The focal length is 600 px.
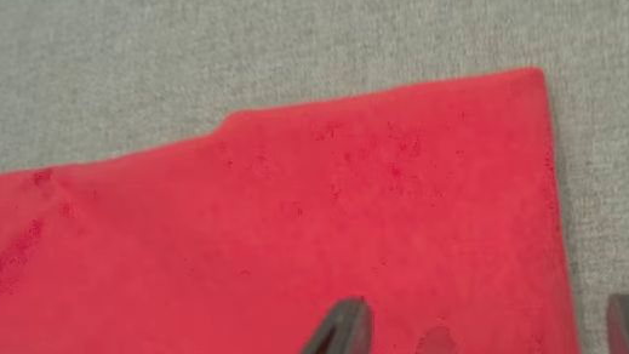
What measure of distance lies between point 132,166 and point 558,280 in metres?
0.150

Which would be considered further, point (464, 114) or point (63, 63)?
point (63, 63)

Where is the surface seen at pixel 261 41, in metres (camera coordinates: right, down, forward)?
(-0.016, -0.044, 0.215)

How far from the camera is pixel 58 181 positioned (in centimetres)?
24.2

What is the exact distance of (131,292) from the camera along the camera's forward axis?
212 millimetres

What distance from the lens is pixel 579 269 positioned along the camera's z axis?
140mm

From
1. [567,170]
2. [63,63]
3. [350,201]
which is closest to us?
[567,170]

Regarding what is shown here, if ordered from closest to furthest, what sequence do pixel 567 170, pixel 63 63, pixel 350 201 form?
pixel 567 170 → pixel 350 201 → pixel 63 63

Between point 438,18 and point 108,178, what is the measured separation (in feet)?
0.413

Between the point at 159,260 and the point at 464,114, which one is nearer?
the point at 464,114

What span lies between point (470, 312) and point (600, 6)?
93 millimetres

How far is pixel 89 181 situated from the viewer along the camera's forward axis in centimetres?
23.4

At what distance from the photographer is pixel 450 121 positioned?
171 millimetres

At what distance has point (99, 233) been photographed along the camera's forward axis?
22.7cm

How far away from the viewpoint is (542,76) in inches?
6.34

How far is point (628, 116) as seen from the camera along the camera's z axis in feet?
0.482

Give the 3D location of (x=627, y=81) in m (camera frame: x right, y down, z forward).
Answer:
(0.083, -0.027, 0.150)

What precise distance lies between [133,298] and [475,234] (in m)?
0.117

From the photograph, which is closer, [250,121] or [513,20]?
[513,20]

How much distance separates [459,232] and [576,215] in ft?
0.107

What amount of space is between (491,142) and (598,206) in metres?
0.035

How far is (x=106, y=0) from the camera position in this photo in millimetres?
261

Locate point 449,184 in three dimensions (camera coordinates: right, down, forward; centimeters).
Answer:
(3.8, 0.2, 16.8)
